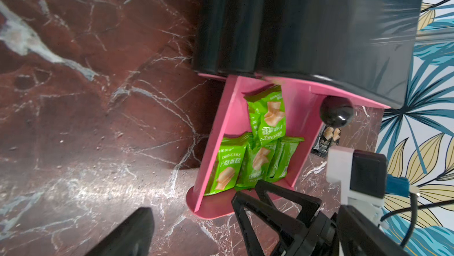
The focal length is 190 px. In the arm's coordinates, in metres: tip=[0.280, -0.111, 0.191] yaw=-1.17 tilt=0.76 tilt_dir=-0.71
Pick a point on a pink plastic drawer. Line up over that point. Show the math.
Pink plastic drawer: at (304, 94)
Where the gripper would land: (147, 130)
Offset right in the picture ≈ 0.196 m
Offset up in the picture ≈ 0.032 m
Picture right, in the arm's axes = (cos(yaw), sin(yaw)) = (cos(-1.17), sin(-1.17)) = (0.390, -0.921)
Picture up, in the arm's axes = (-sin(yaw), cos(yaw)) = (0.921, 0.390)
Move = offset right * picture right + offset up * picture up = 0.196 * (0.390, -0.921) + 0.032 * (0.921, 0.390) = (0.106, -0.168) m
Goal = tip + move = (0.280, -0.111) + (0.106, -0.168) = (0.386, -0.279) m
Distance to move = sqrt(0.106^2 + (-0.168)^2) = 0.199 m
Lined up before the move (within 0.02 m)? 0.199 >= 0.02, so no
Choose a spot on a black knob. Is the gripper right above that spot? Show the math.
Black knob: at (336, 107)
Where the gripper would land: (147, 130)
Offset right in the picture ≈ 0.124 m
Offset up in the picture ≈ 0.032 m
Picture right, in the arm's axes = (cos(yaw), sin(yaw)) = (cos(-1.17), sin(-1.17)) = (0.390, -0.921)
Picture up, in the arm's axes = (-sin(yaw), cos(yaw)) = (0.921, 0.390)
Move = offset right * picture right + offset up * picture up = 0.124 * (0.390, -0.921) + 0.032 * (0.921, 0.390) = (0.078, -0.102) m
Goal = tip + move = (0.280, -0.111) + (0.078, -0.102) = (0.358, -0.213) m
Distance to move = sqrt(0.078^2 + (-0.102)^2) = 0.128 m
Lined up (within 0.02 m)? 0.128 >= 0.02, so no
